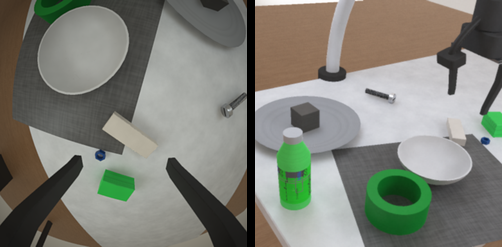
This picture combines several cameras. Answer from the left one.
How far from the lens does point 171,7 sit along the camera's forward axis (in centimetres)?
13.8

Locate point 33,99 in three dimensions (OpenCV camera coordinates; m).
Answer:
(-0.196, -0.052, 0.200)

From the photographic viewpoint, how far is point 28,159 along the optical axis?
1165mm

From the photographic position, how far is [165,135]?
214mm

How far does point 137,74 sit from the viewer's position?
7.25 inches

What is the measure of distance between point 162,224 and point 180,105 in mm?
453

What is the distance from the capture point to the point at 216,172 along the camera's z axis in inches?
9.56

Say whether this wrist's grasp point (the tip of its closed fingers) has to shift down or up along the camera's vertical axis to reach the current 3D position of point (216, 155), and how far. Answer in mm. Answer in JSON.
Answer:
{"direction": "down", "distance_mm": 37}

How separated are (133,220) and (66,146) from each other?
33.3 cm

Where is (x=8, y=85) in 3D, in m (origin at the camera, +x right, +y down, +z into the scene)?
(-1.411, -0.465, 0.888)

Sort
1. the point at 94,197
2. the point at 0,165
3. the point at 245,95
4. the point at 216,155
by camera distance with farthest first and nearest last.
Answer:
the point at 0,165 > the point at 94,197 > the point at 216,155 > the point at 245,95

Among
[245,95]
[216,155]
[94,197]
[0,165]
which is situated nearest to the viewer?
[245,95]

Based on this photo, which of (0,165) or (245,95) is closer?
(245,95)

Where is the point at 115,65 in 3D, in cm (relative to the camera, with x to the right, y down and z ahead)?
(-1.2, -8.4, 15.7)

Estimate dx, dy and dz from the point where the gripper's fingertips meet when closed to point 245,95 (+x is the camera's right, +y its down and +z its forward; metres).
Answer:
(0.280, -0.110, 0.034)

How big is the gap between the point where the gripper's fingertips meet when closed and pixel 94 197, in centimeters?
23.3

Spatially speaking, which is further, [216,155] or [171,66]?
[216,155]

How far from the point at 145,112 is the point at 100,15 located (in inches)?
7.47

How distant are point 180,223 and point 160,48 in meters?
0.600

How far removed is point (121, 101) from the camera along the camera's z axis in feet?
0.650

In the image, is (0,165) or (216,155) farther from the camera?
(0,165)

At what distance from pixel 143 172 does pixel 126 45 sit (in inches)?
9.55

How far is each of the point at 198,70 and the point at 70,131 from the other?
0.275 metres

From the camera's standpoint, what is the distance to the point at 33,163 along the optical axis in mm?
1173

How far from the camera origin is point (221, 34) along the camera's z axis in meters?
0.134

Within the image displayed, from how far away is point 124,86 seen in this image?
0.191m

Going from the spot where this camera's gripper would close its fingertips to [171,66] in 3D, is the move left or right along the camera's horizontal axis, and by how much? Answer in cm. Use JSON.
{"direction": "right", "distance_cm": 8.2}
